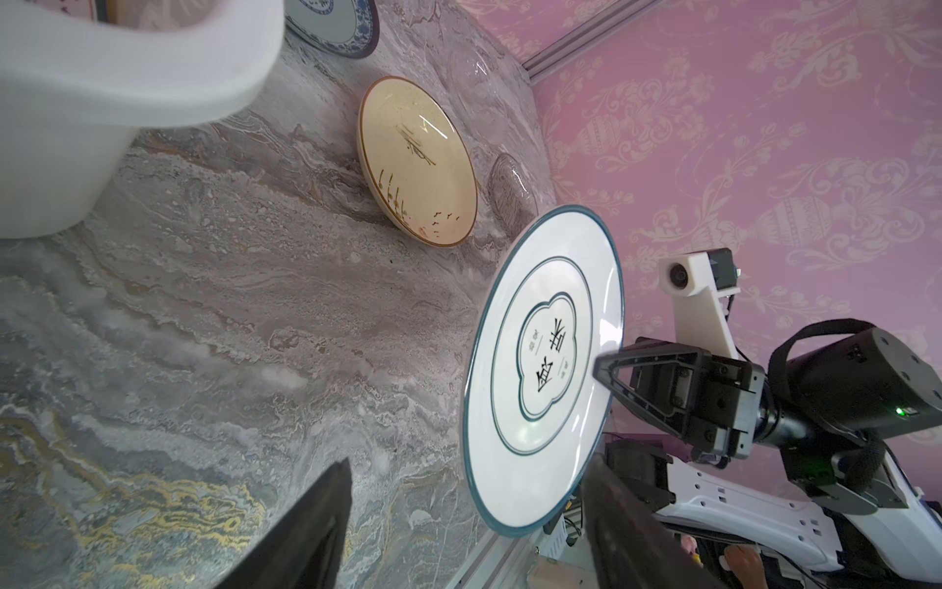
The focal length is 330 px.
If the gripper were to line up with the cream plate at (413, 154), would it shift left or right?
left
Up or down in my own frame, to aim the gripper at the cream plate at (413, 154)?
up
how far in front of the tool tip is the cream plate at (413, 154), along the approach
35.8 cm
